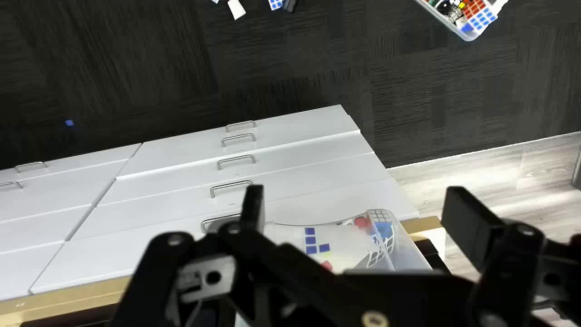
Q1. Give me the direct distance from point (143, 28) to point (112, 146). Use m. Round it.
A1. 0.52 metres

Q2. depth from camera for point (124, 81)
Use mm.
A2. 1296 millimetres

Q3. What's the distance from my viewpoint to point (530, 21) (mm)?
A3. 1337 millimetres

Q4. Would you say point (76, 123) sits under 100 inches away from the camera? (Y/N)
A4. Y

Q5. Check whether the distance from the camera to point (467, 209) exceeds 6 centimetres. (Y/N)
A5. Y

